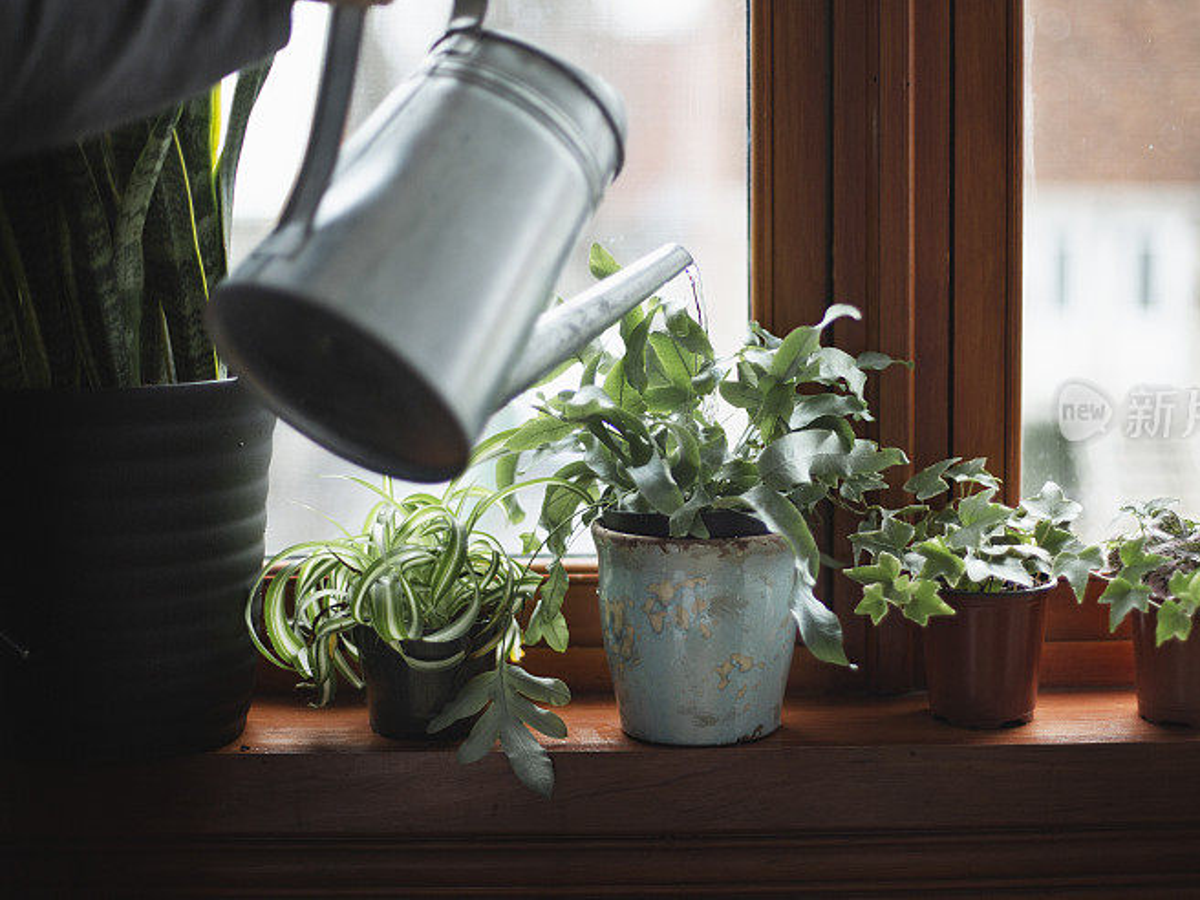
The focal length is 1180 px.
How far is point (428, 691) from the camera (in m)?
0.963
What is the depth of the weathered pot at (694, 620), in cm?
93.8
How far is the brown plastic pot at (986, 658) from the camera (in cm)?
99.6
